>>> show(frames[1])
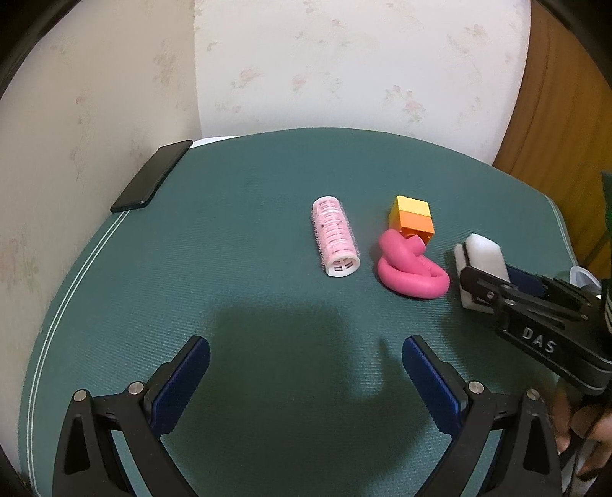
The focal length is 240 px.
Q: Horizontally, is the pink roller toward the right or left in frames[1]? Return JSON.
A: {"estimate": "right"}
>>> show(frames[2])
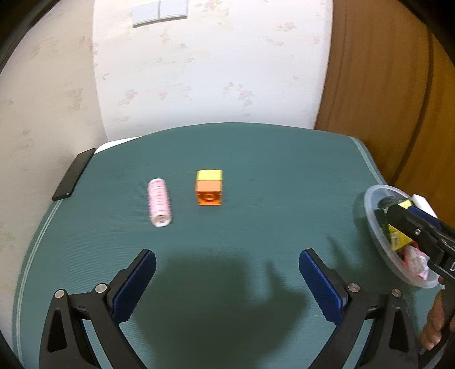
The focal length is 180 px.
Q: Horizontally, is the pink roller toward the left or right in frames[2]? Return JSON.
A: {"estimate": "left"}
